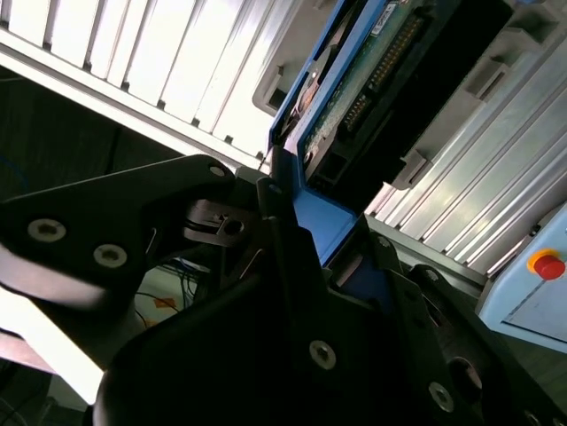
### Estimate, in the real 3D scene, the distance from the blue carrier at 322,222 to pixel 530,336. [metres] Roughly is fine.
0.53 m

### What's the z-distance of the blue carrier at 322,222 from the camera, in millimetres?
132 mm

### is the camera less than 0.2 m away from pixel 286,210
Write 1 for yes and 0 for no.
1

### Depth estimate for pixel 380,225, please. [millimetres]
446 mm

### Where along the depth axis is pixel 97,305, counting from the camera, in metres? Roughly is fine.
0.07 m

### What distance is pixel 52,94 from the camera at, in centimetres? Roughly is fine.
118 cm

